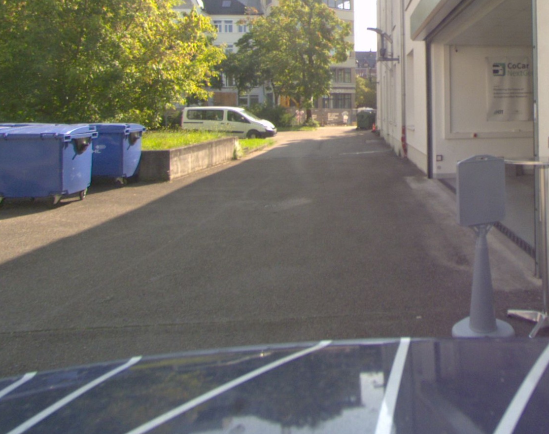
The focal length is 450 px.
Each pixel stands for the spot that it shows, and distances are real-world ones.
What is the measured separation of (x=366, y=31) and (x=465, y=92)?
588 cm

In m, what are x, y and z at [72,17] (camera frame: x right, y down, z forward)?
(-5.12, -5.29, 12.95)

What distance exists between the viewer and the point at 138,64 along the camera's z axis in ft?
46.3

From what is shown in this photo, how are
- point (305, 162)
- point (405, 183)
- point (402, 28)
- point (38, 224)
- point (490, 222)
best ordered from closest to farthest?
1. point (490, 222)
2. point (38, 224)
3. point (405, 183)
4. point (402, 28)
5. point (305, 162)

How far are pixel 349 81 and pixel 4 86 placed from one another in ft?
205

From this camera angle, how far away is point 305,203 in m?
9.00

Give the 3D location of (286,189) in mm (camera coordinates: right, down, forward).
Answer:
(359, -614, 10530)

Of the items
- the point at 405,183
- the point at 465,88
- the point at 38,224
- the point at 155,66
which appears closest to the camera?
the point at 38,224

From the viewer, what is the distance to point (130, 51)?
1474 cm

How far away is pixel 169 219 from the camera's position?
833 cm

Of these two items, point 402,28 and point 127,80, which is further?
point 127,80

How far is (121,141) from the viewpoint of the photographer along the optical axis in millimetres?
10198

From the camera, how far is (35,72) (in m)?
12.4

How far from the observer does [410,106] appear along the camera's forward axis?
13.2 meters

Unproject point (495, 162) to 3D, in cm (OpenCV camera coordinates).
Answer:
(500, -107, 942)

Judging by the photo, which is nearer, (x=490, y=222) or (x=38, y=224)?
(x=490, y=222)

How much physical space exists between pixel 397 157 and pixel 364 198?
24.1 feet

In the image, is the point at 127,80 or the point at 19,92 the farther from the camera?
the point at 127,80

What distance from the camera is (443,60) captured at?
9091mm

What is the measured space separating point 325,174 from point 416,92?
3.31 metres

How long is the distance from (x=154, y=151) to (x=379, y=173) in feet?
18.2

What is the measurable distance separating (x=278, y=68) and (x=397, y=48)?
25676mm

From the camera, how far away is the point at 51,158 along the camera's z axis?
8.54 meters
